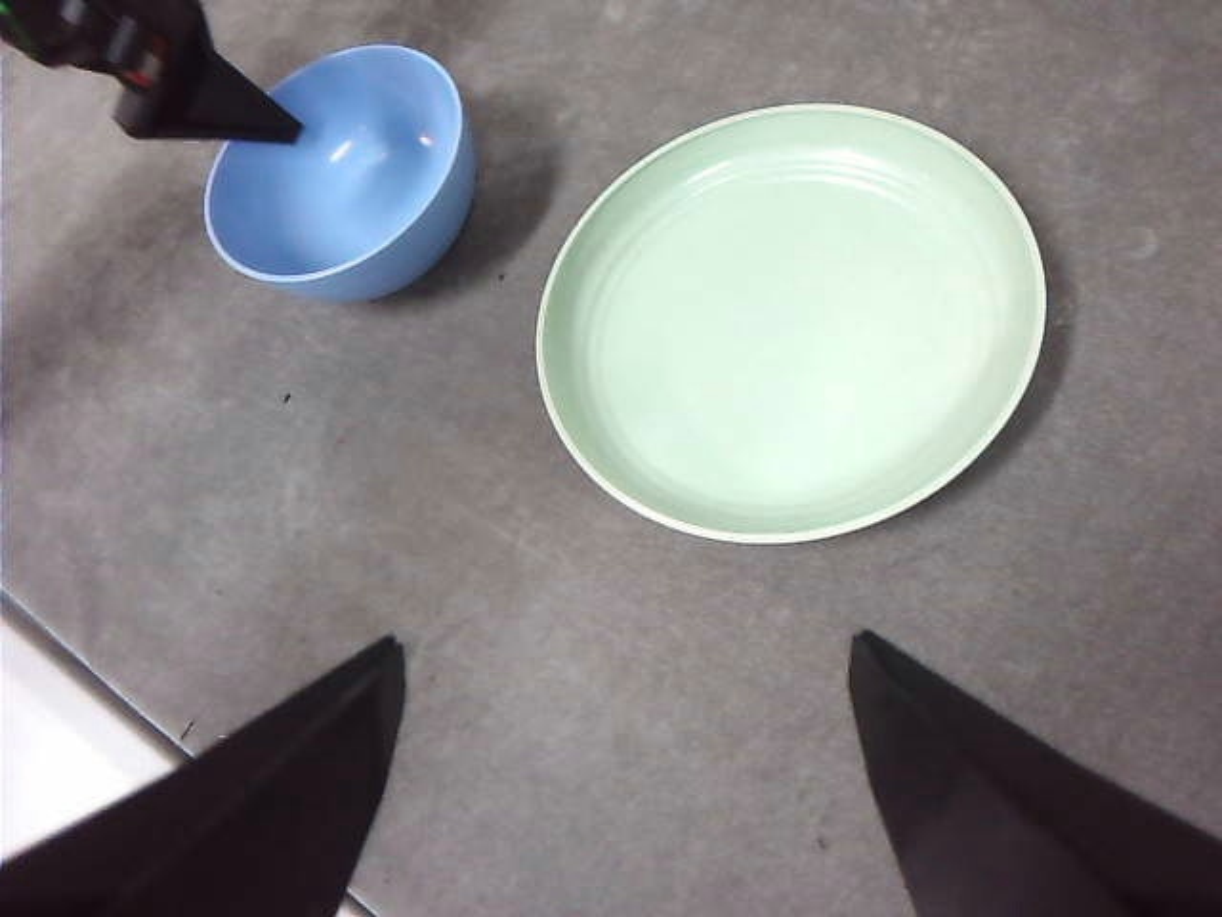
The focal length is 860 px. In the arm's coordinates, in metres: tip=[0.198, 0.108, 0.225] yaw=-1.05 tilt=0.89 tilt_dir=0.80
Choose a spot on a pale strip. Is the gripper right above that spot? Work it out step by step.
Pale strip: pixel (67, 734)
Going straight down, the gripper lands at: (807, 803)
Gap right in the picture ~ -0.321 m
Gap up in the picture ~ 0.031 m
Picture right, in the arm's axes = (cos(yaw), sin(yaw)) = (cos(-1.05), sin(-1.05)) = (0.498, -0.867)
Picture up, in the arm's axes = (-sin(yaw), cos(yaw)) = (0.867, 0.498)
Move = gap right * picture right + gap up * picture up = -0.321 * (0.498, -0.867) + 0.031 * (0.867, 0.498) = (-0.133, 0.294) m
Goal = tip + move = (0.198, 0.108) + (-0.133, 0.294) = (0.065, 0.402) m
Distance to move = sqrt((-0.133)**2 + 0.294**2) = 0.323 m
Lined up (within 0.02 m)? 0.323 >= 0.02, so no
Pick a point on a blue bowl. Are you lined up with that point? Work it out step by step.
Blue bowl: pixel (346, 172)
Going straight down, the gripper lands at: (807, 803)
Gap right in the picture ~ -0.209 m
Gap up in the picture ~ 0.308 m
Picture right, in the arm's axes = (cos(yaw), sin(yaw)) = (cos(-1.05), sin(-1.05)) = (0.498, -0.867)
Picture up, in the arm's axes = (-sin(yaw), cos(yaw)) = (0.867, 0.498)
Move = gap right * picture right + gap up * picture up = -0.209 * (0.498, -0.867) + 0.308 * (0.867, 0.498) = (0.163, 0.335) m
Goal = tip + move = (0.198, 0.108) + (0.163, 0.335) = (0.361, 0.443) m
Distance to move = sqrt(0.163**2 + 0.335**2) = 0.373 m
Lined up (within 0.02 m)? 0.373 >= 0.02, so no
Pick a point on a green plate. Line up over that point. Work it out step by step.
Green plate: pixel (793, 316)
Going straight down, the gripper lands at: (807, 803)
Gap right in the picture ~ 0.011 m
Gap up in the picture ~ 0.191 m
Picture right, in the arm's axes = (cos(yaw), sin(yaw)) = (cos(-1.05), sin(-1.05)) = (0.498, -0.867)
Picture up, in the arm's axes = (-sin(yaw), cos(yaw)) = (0.867, 0.498)
Move = gap right * picture right + gap up * picture up = 0.011 * (0.498, -0.867) + 0.191 * (0.867, 0.498) = (0.171, 0.086) m
Goal = tip + move = (0.198, 0.108) + (0.171, 0.086) = (0.369, 0.194) m
Distance to move = sqrt(0.171**2 + 0.086**2) = 0.191 m
Already lined up (within 0.02 m)? 0.191 >= 0.02, so no
